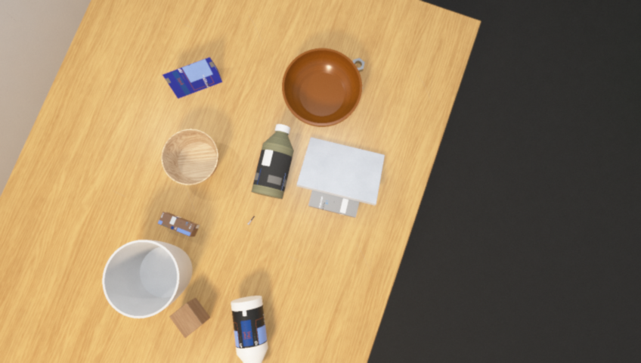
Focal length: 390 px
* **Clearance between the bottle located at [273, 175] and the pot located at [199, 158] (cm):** 7.7
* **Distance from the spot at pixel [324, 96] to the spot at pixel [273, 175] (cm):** 21.6
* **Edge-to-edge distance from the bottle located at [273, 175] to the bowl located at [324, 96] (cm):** 2.4
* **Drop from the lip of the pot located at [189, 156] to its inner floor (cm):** 5.1
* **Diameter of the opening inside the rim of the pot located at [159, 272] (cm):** 12.8
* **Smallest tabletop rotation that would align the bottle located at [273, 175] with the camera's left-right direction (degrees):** 78
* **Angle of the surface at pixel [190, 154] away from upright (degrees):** 90
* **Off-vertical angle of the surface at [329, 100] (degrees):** 90
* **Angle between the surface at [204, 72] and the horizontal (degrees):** 60
